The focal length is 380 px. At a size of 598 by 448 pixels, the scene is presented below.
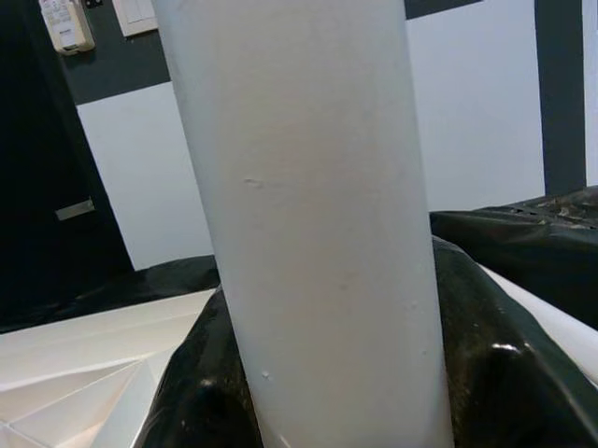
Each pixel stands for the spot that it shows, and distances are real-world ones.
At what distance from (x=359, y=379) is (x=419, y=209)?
0.027 m

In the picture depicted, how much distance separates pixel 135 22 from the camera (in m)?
0.570

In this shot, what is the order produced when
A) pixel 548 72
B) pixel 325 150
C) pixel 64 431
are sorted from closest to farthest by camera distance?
pixel 325 150
pixel 64 431
pixel 548 72

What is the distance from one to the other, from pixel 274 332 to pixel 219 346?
12 mm

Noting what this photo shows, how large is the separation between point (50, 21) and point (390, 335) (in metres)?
0.737

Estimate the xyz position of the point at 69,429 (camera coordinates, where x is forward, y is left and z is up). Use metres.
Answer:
(0.275, 0.170, -0.154)

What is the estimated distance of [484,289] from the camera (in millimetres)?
64

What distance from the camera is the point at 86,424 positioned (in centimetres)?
28.0

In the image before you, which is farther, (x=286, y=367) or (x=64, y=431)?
(x=64, y=431)

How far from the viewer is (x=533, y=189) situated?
63.5 cm

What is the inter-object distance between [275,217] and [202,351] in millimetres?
27

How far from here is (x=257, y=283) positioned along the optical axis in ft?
0.187

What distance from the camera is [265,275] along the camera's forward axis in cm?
5.6

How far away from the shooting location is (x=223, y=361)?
61 millimetres

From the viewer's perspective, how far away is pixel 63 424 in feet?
0.910

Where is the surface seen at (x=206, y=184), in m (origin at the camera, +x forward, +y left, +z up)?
(0.060, 0.015, 0.006)

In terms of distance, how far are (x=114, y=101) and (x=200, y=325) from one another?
0.662 meters

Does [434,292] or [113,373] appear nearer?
[434,292]

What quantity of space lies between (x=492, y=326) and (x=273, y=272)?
0.034 metres

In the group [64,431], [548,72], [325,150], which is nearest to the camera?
[325,150]

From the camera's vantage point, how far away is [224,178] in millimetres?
57

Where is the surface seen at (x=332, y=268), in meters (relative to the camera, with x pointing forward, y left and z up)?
(0.055, -0.005, -0.007)

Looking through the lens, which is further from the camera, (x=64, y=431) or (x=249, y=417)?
(x=64, y=431)
